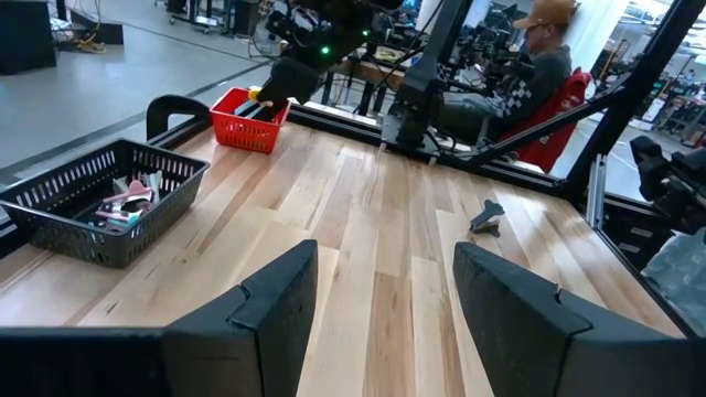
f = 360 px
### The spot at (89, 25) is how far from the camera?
~335 cm

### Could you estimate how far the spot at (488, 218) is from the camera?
~54 cm

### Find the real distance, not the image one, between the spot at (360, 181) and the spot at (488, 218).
~21 cm

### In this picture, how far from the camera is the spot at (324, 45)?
~50 cm

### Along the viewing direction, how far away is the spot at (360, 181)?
~60 cm

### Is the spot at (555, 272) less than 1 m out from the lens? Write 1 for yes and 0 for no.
1

